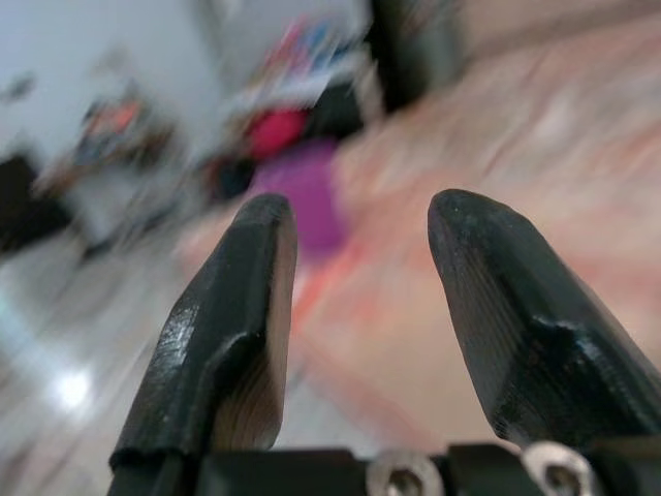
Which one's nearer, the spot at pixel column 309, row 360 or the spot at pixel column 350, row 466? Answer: the spot at pixel column 350, row 466
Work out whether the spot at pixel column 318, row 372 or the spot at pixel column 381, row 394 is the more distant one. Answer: the spot at pixel column 318, row 372
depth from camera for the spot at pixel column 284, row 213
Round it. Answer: 8 cm
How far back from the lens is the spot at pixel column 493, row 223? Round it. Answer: 7 cm
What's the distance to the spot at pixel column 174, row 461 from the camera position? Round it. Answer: 6 cm
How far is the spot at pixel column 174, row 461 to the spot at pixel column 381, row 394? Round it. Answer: 19 cm
